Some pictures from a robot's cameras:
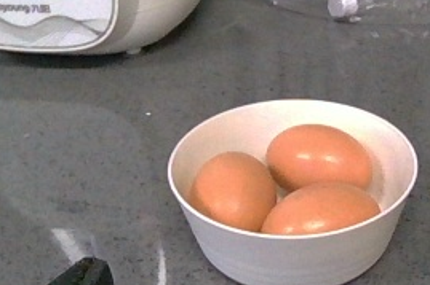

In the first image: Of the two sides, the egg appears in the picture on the right.
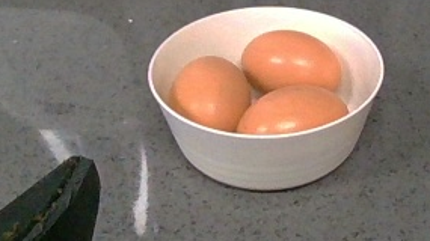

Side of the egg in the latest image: right.
